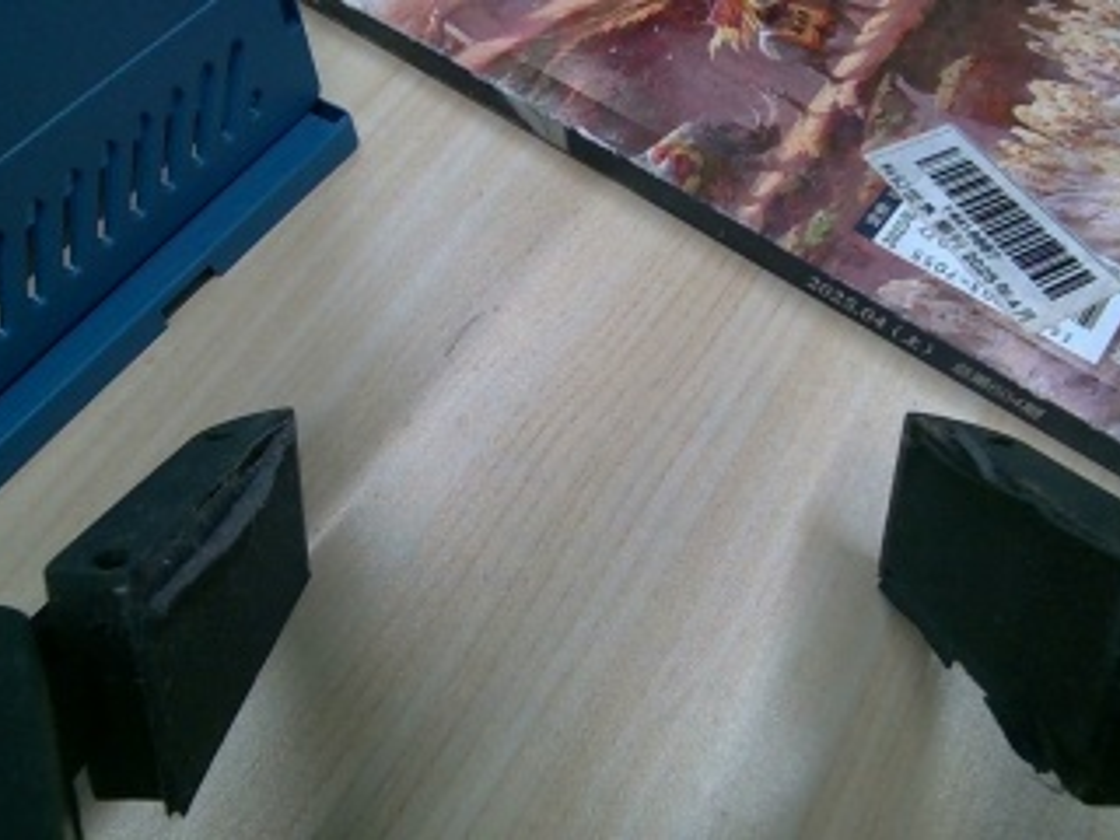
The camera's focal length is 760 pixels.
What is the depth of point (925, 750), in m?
0.091
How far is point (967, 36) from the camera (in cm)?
14.9
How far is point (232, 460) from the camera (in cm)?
7.6
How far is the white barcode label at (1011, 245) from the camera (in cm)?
12.8
